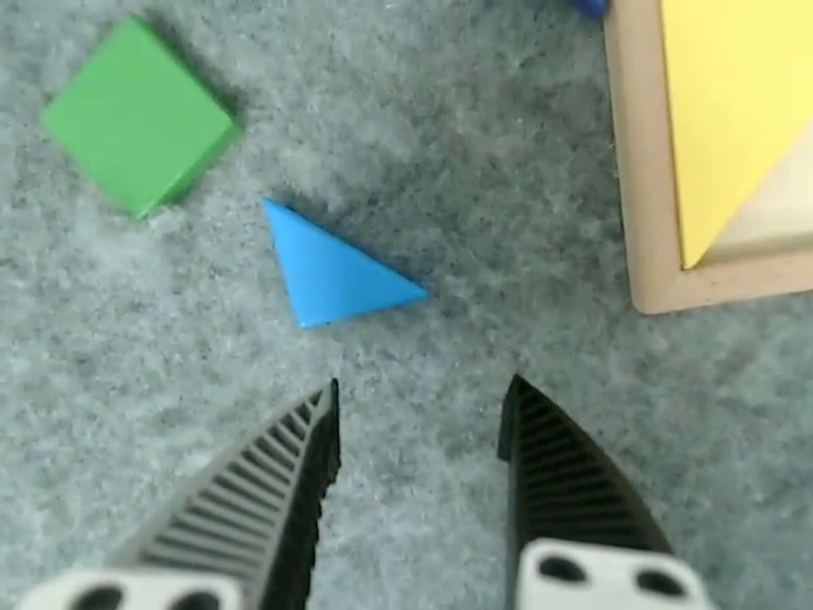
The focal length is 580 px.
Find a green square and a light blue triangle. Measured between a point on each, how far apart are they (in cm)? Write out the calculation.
Green square: at (137, 115), depth: about 13.6 cm
Light blue triangle: at (337, 272), depth: about 14.2 cm
Gap in the image plane: about 5.9 cm
Depth gap = 14.2 - 13.6 = 0.6 cm
Distance = sqrt(gap in the image plane^2 + depth gap^2) = sqrt(5.9^2 + 0.6^2) = 5.9 cm
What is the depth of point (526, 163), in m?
0.144
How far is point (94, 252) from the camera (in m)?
0.150
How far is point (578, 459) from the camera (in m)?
0.097
